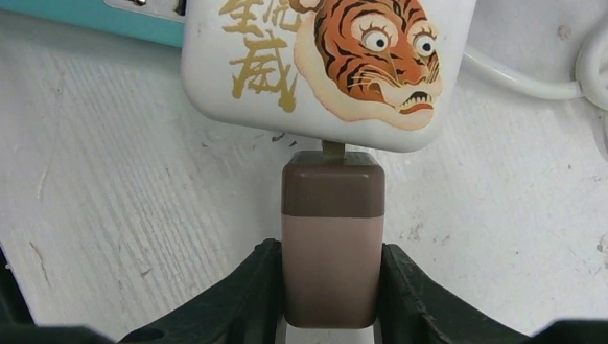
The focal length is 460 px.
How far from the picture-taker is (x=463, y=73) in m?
0.186

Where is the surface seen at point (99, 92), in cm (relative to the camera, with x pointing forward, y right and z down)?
(17.4, -7.4, -2.9)

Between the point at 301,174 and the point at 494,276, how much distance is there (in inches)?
4.57

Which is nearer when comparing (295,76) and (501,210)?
(295,76)

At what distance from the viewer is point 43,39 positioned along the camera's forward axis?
173 mm

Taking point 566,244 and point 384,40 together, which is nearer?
point 384,40

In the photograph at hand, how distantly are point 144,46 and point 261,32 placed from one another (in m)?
0.094

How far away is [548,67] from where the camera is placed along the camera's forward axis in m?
0.190

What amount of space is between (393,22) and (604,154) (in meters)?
0.149

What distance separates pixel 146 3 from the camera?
14.5 centimetres

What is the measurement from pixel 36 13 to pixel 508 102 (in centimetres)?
17.4

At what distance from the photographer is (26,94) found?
17.2 cm

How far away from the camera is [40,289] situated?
169 millimetres

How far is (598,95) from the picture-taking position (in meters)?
0.191

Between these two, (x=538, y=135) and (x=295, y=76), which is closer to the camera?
(x=295, y=76)

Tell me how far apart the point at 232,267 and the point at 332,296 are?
0.067 meters

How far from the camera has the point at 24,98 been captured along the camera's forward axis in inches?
6.76

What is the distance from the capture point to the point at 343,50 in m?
0.098

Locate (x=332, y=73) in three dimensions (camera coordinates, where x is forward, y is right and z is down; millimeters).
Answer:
(100, 7, -21)

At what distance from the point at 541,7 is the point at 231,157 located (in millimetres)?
146

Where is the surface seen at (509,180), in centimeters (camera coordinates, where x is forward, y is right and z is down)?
(18.6, 8.7, 0.4)
